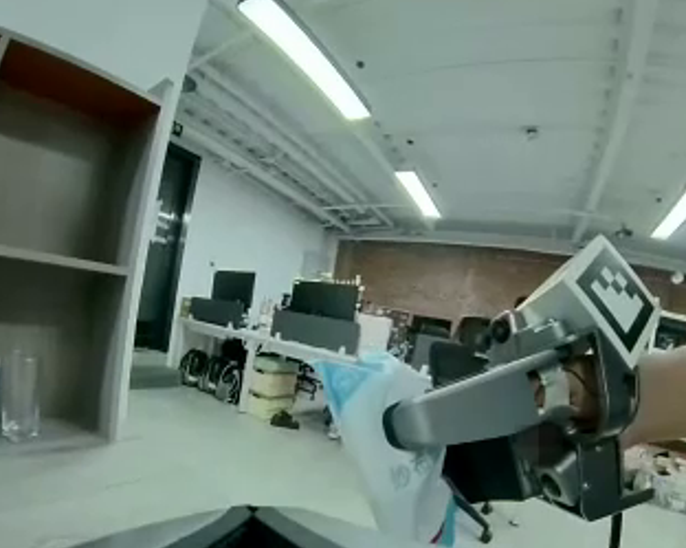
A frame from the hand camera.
distance camera the surface at (326, 287)
Answer:
2.70 meters.
distance camera the packet at (394, 458)
Answer:
0.16 meters.
distance camera the surface at (249, 227)
Answer:
4.26 meters.
distance camera the surface at (515, 225)
Answer:
4.49 meters.
distance camera the surface at (291, 522)
Answer:
0.08 meters.
